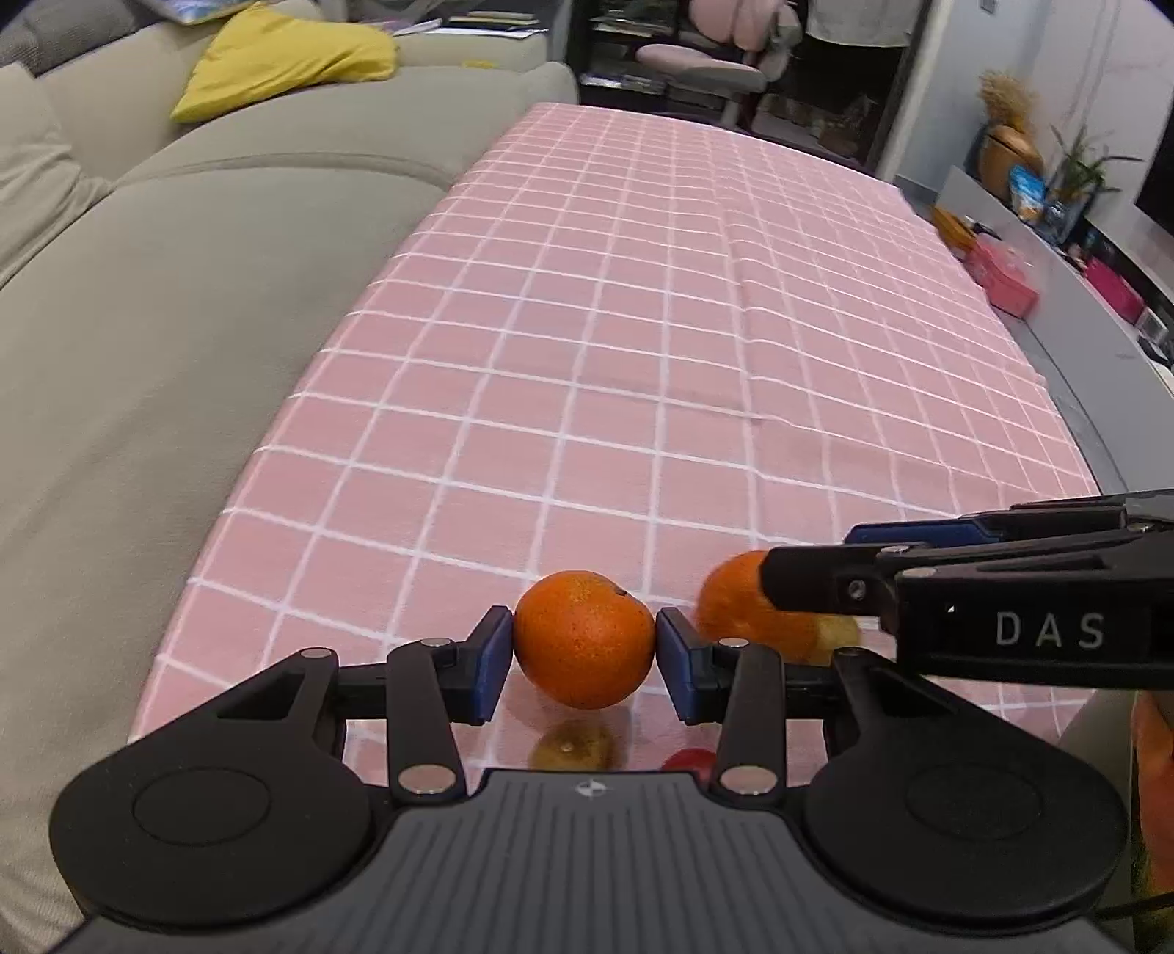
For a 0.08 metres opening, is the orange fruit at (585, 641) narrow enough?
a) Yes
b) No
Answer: a
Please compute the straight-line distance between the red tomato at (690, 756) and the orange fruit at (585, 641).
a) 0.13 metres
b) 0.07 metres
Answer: b
